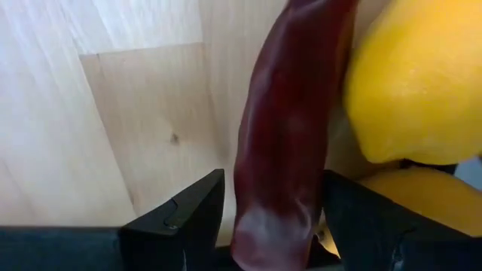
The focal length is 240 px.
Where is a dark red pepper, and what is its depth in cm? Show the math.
Location: (282, 142)
Opposite edges: (240, 124), (327, 140)
Size in the image = √((327 − 240)² + (140 − 124)²) = 88 px
Actual size ≈ 3.1 cm
Depth = focal length × actual size / size in the image = 240 × 3.1 / 88 = 8.5 cm
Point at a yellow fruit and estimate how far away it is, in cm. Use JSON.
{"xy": [418, 83], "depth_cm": 6.6}
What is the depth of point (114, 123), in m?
0.104
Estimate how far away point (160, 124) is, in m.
0.106
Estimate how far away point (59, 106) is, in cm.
9.9
